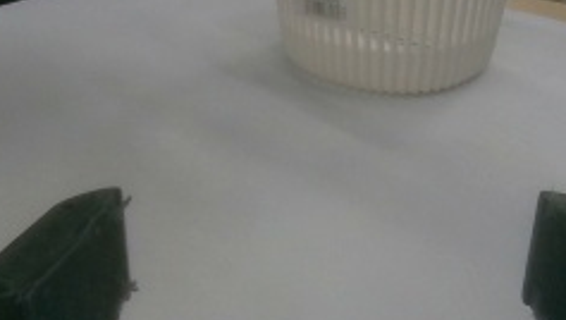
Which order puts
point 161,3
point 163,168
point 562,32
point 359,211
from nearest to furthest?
point 359,211 < point 163,168 < point 562,32 < point 161,3

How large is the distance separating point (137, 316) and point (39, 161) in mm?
133

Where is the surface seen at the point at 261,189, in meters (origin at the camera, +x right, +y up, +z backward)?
(-0.011, -0.015, -0.258)

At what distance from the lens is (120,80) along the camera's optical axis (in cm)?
35.9

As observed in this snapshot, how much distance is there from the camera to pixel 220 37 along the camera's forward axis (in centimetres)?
41.0

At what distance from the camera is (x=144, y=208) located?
9.86 inches

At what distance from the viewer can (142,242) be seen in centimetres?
23.3

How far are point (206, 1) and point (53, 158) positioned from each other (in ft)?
0.80

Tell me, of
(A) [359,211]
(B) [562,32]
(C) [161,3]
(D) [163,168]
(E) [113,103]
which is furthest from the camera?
(C) [161,3]

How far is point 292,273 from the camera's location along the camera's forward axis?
0.702 ft

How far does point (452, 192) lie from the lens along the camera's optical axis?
24.9 cm

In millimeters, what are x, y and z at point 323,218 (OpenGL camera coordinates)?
(19, -27, -239)

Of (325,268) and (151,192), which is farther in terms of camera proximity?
(151,192)

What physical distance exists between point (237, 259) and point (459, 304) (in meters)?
0.09

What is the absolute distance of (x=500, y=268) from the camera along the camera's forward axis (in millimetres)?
210

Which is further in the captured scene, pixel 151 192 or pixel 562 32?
pixel 562 32

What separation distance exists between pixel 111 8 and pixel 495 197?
37.5cm

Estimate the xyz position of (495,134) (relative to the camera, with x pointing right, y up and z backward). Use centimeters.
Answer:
(11.7, 1.4, -28.7)

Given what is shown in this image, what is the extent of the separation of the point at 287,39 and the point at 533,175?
179 mm

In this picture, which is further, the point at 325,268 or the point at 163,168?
the point at 163,168

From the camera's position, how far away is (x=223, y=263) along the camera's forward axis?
0.721 ft

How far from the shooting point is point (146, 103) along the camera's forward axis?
0.33m
